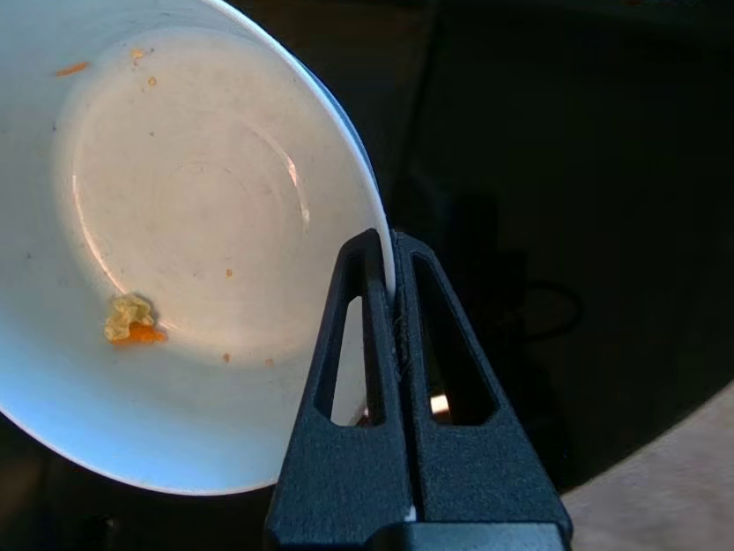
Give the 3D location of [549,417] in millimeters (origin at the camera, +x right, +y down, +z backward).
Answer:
(93, 73, -295)

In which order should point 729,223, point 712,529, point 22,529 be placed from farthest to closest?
point 712,529 → point 22,529 → point 729,223

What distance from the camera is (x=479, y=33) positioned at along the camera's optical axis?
0.952 feet

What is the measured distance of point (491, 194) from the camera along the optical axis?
0.29 meters

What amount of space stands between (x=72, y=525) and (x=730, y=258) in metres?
0.39

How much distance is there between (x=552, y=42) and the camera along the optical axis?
0.28 meters

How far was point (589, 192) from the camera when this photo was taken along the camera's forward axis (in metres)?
0.29

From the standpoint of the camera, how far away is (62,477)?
34.0 cm

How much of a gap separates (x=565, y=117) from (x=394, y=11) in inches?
4.03

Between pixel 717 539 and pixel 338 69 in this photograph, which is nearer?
pixel 338 69

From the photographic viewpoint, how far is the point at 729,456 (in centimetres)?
68.2

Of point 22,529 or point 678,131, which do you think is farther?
point 22,529

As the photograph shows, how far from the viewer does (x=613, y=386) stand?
11.33 inches

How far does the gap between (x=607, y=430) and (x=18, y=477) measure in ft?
1.14

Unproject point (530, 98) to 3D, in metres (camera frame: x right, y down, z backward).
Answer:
(0.081, -0.089, -0.288)

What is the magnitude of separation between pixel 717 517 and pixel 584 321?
1.855 feet

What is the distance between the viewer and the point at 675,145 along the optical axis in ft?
0.91

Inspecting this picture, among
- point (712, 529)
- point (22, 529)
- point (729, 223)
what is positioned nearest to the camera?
point (729, 223)

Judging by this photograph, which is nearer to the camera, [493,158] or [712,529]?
[493,158]

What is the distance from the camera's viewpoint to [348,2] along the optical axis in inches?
11.63

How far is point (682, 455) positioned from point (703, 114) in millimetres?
550

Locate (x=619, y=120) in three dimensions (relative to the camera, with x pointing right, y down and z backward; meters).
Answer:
(0.123, -0.075, -0.281)

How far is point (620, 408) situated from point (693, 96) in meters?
0.15
